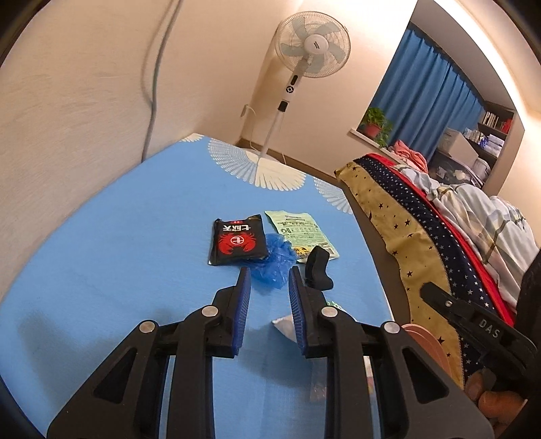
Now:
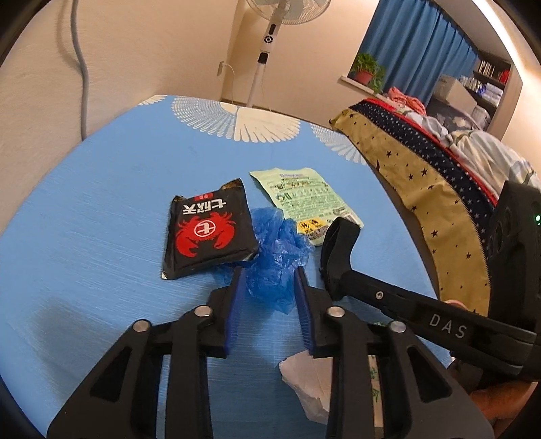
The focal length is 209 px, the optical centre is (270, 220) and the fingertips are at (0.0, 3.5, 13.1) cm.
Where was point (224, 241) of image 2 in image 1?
[249, 248]
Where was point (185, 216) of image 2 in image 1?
[224, 232]
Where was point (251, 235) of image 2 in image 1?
[265, 247]
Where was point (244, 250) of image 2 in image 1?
[260, 253]
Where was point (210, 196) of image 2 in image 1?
[240, 222]
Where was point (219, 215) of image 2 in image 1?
[246, 234]
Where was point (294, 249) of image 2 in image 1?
[288, 255]
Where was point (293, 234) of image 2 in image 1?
[289, 250]
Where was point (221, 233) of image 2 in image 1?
[247, 243]
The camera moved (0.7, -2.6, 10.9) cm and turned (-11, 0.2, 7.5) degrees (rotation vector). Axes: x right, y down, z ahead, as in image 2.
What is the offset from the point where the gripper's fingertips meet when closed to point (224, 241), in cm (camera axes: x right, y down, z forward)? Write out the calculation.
Match in image 1: (249, 248)
Lens distortion: small
Without the rotation = (249, 248) rotated by (11, -0.2, -7.5) degrees = (250, 210)
Parallax in y = 210 - 241 = -31 px
Pixels from centre = 210 - 220 = -10 px
Depth = (focal length · move down - pixels from centre · move ahead) / parallax = (209 · (-2.6) - (-10) · 10.9) / (-31) = (-543.4 - (-109)) / (-31) = -434.4 / (-31) = 14.0 cm
Right of the camera ≈ -3.2 cm
Down from the camera ≈ 1.5 cm
Offset = (right, down, depth) - fingertips = (-3.2, 1.5, 14.0) - (0.0, 3.5, 13.1) = (-3.2, -2.0, 0.9) cm
Between the fingers? maybe
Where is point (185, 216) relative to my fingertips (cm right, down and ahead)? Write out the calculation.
Match in image 1: (224, 232)
Lens distortion: too large to triangulate
Depth ≈ 15.9 cm
Right of the camera ≈ -6.9 cm
Down from the camera ≈ -0.3 cm
Offset = (right, down, depth) - fingertips = (-6.9, -0.3, 15.9) - (0.0, 3.5, 13.1) = (-6.9, -3.8, 2.8) cm
Between the fingers? no
